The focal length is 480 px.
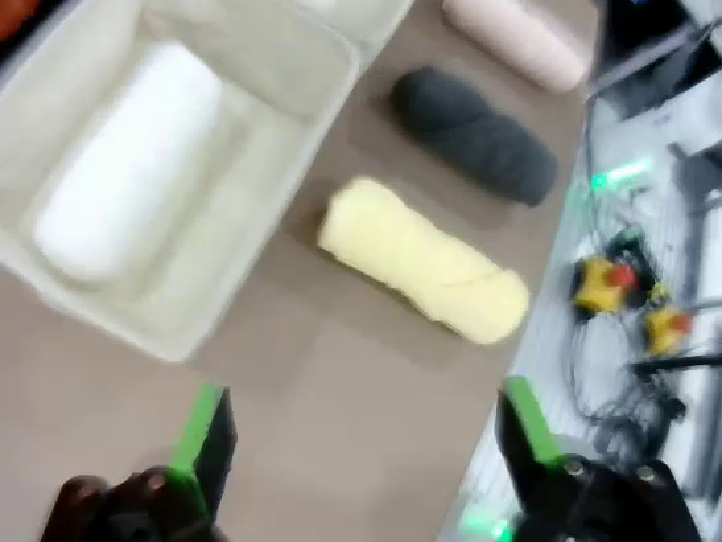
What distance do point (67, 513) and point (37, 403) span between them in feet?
1.15

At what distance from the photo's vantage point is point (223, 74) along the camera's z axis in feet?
1.48

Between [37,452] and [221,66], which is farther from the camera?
[221,66]

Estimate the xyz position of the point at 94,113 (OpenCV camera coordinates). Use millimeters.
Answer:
(-254, -149, 390)

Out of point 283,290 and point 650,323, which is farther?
point 650,323

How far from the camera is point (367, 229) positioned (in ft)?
1.38

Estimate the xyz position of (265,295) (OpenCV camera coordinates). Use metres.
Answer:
(-0.089, 0.023, 0.441)

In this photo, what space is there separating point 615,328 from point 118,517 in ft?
2.98

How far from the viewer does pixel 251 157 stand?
1.485 feet

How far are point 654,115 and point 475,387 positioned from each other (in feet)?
2.07

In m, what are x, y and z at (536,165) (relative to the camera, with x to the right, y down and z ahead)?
(0.197, -0.117, 0.504)

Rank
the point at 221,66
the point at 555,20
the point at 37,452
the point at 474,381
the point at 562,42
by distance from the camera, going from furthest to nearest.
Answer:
the point at 555,20
the point at 562,42
the point at 474,381
the point at 221,66
the point at 37,452

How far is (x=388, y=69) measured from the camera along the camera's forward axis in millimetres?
532

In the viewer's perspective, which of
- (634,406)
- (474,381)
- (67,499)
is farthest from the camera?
(634,406)

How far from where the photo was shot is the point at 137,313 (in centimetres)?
39.0

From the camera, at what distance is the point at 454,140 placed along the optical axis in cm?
48.9

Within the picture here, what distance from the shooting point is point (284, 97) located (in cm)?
45.0

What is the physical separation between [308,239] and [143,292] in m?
0.17

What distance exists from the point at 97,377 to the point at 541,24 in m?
0.67

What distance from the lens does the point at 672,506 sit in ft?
0.26

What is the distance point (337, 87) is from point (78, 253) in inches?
9.60

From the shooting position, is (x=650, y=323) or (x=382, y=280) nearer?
(x=382, y=280)

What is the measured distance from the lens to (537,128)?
614 mm
